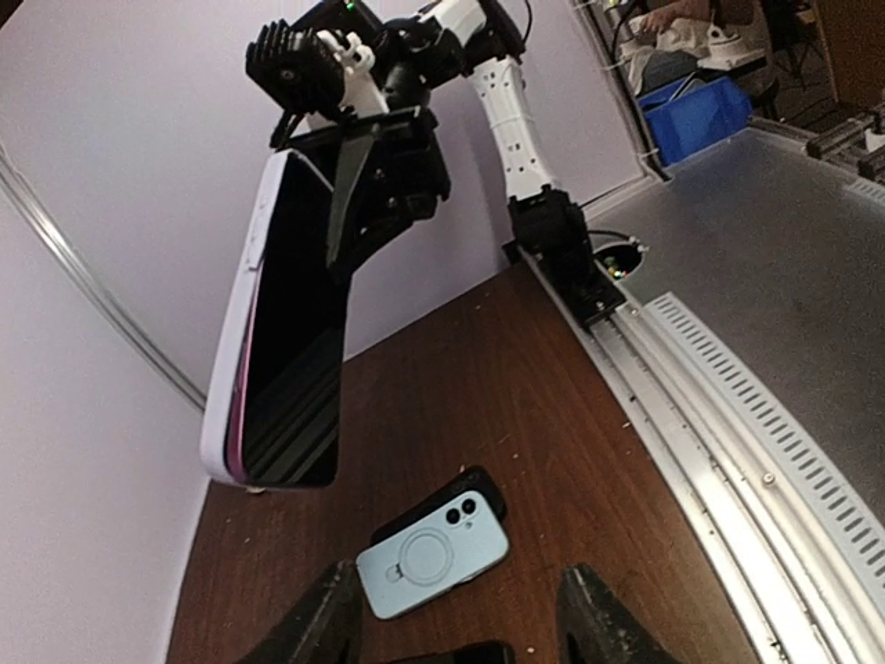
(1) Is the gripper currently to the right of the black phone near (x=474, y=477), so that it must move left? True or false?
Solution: False.
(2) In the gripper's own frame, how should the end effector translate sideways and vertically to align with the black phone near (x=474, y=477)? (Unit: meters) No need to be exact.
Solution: 0.02 to the right / 0.23 down
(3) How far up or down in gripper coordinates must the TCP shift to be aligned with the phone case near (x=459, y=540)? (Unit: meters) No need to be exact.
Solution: 0.24 down
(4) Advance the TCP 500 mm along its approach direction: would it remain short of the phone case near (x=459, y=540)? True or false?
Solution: False.
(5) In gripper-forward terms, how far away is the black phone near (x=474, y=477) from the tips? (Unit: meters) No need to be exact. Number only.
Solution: 0.31
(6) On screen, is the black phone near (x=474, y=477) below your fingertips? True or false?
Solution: False.
